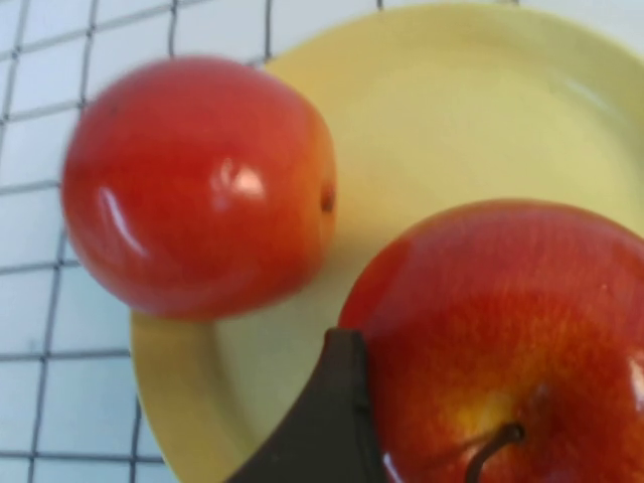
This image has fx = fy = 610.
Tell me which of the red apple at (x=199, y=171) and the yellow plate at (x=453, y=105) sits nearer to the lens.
red apple
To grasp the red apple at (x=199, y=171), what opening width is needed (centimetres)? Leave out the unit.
7.3
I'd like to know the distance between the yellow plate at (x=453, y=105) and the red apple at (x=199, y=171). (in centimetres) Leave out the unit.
10.2
